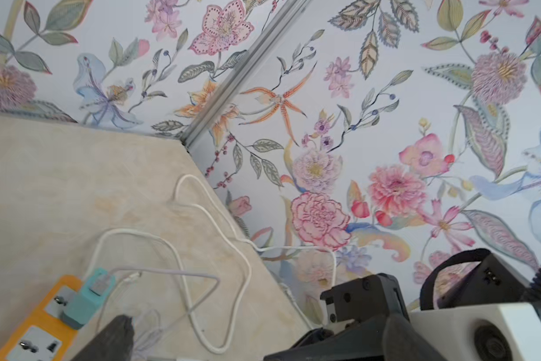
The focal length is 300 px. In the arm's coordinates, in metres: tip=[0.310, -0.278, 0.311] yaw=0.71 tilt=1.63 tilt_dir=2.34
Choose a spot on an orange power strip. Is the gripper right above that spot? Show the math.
Orange power strip: at (24, 355)
Spot straight below the gripper: below the picture
Error right in the picture ~ -0.042 m
Error up in the picture ~ 0.119 m
Picture right, in the arm's axes = (cos(yaw), sin(yaw)) = (cos(0.71), sin(0.71)) = (0.758, 0.652)
Picture up, in the arm's axes = (-sin(yaw), cos(yaw)) = (-0.652, 0.758)
Move = error right * picture right + error up * picture up = -0.042 * (0.758, 0.652) + 0.119 * (-0.652, 0.758) = (-0.109, 0.063) m
Target = tip + move = (0.310, -0.278) + (-0.109, 0.063) = (0.201, -0.215) m
Distance to move = sqrt((-0.109)**2 + 0.063**2) = 0.126 m
Lined up (within 0.02 m)? 0.126 >= 0.02, so no
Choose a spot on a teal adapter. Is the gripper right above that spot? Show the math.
Teal adapter: at (88, 296)
Spot straight below the gripper: below the picture
Error right in the picture ~ -0.030 m
Error up in the picture ~ 0.160 m
Picture right, in the arm's axes = (cos(yaw), sin(yaw)) = (cos(0.71), sin(0.71)) = (0.758, 0.652)
Picture up, in the arm's axes = (-sin(yaw), cos(yaw)) = (-0.652, 0.758)
Move = error right * picture right + error up * picture up = -0.030 * (0.758, 0.652) + 0.160 * (-0.652, 0.758) = (-0.127, 0.102) m
Target = tip + move = (0.310, -0.278) + (-0.127, 0.102) = (0.183, -0.176) m
Distance to move = sqrt((-0.127)**2 + 0.102**2) = 0.163 m
Lined up (within 0.02 m)? 0.163 >= 0.02, so no
